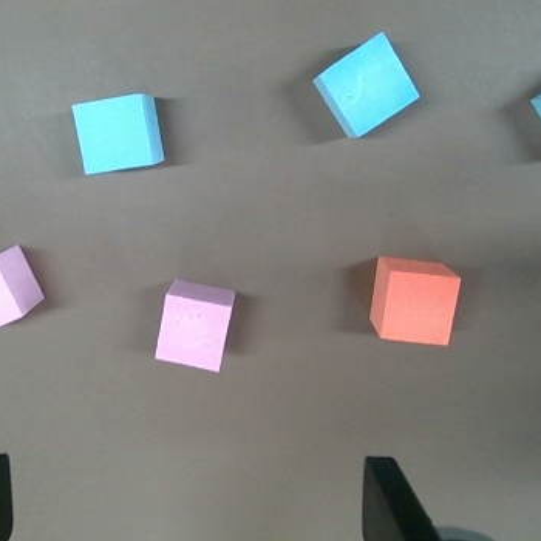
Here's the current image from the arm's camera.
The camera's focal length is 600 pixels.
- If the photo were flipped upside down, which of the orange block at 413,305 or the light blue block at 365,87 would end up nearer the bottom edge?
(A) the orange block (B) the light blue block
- B
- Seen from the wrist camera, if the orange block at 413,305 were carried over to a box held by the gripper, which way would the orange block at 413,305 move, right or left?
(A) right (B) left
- B
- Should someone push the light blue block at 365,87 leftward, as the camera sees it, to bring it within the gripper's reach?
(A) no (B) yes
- B
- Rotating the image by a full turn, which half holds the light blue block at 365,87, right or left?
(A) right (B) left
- A
